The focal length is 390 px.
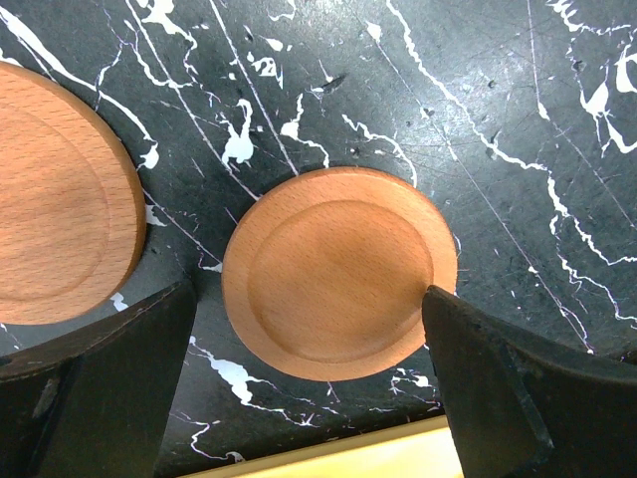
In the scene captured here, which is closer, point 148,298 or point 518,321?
point 148,298

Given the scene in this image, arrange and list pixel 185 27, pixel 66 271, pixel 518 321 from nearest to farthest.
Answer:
pixel 185 27, pixel 66 271, pixel 518 321

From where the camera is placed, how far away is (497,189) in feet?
0.472

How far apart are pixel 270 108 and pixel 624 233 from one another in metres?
0.149

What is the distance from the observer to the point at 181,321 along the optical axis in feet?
0.435

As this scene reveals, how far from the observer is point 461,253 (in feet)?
0.504

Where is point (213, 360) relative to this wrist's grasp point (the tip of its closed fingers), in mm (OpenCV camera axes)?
(-39, 32, 15)

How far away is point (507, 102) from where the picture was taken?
0.131 meters

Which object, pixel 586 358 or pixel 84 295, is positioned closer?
pixel 586 358

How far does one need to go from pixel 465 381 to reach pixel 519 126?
0.089 meters

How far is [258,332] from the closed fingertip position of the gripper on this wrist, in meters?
0.024

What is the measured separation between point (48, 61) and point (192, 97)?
0.141ft

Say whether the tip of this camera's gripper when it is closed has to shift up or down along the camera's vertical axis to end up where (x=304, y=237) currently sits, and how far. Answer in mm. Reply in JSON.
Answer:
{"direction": "up", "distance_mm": 20}

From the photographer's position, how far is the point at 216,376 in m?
0.168

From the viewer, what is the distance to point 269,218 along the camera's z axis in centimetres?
13.1

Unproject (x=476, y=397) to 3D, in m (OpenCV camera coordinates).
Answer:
(0.042, 0.039, 0.098)

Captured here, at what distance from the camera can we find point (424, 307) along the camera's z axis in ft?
0.468

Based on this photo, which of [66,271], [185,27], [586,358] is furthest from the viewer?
[66,271]

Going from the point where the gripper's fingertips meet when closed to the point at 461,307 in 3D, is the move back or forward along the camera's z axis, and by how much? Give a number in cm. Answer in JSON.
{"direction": "back", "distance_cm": 3.7}

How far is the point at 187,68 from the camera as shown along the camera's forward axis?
12.0 cm

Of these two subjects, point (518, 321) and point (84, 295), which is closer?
point (84, 295)

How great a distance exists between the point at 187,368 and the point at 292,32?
135 mm

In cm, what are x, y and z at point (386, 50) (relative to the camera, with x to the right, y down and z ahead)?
(2.4, -6.0, 12.2)

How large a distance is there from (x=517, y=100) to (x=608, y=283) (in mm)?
94

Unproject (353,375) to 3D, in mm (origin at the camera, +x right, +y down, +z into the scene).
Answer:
(18, 56, 161)

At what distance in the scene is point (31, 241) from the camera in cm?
13.2

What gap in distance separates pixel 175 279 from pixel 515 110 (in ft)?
0.446
